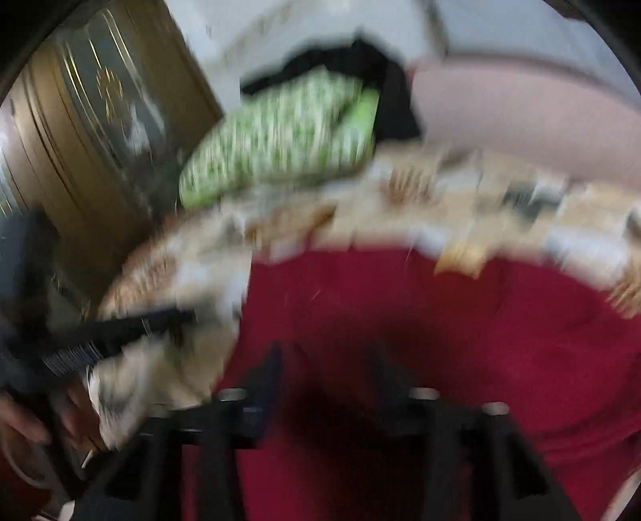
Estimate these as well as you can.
Compute the depth of the point at (319, 320) in camera coordinates.
a. 44.0 cm
b. 203.1 cm
c. 20.4 cm
d. 94.5 cm
c. 20.4 cm

How far does the point at (149, 272) lie from the point of view of this shot?
a. 41.5 cm
b. 28.2 cm
c. 13.0 cm
d. 19.2 cm
a. 41.5 cm

Range to the point at (398, 107)?
a. 67.4 cm
b. 31.1 cm
b. 31.1 cm

